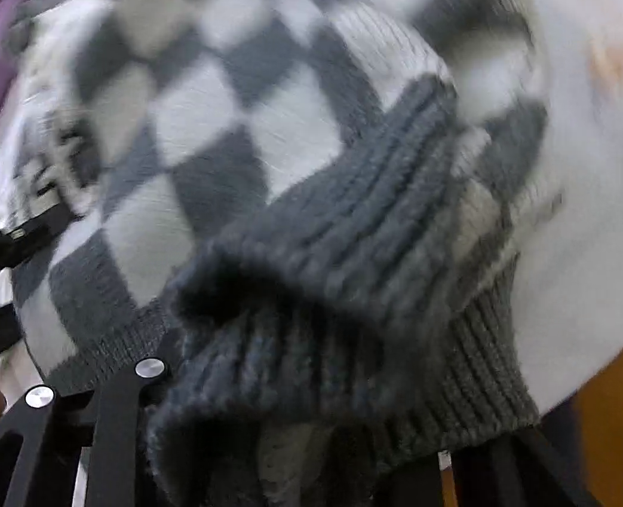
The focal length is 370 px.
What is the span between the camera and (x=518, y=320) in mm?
179

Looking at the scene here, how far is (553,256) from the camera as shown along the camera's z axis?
168 mm

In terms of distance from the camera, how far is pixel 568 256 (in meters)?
0.165

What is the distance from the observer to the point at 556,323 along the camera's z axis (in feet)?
0.562

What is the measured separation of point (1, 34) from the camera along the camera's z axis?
16.95 inches

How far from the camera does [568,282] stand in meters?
0.165

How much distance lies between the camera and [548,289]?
0.558 ft
